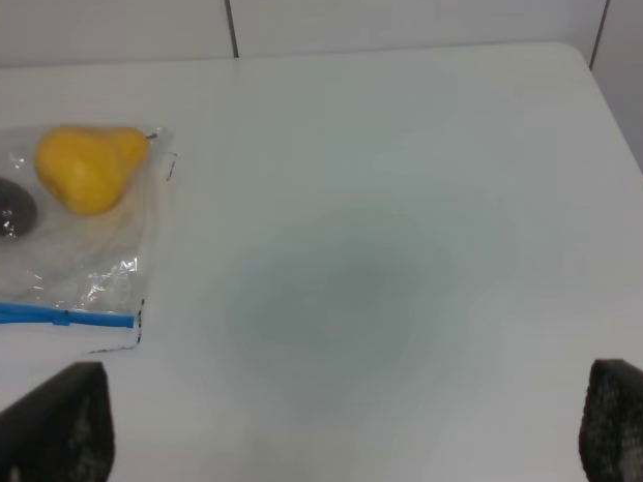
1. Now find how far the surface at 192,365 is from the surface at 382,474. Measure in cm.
approx. 15.2 cm
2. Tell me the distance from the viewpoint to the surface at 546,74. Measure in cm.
approx. 64.8 cm
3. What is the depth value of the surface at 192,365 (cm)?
approx. 44.0 cm
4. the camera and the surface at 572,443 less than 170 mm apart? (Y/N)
N
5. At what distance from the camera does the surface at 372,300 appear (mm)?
approx. 466 mm
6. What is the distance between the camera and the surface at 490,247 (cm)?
approx. 49.3 cm
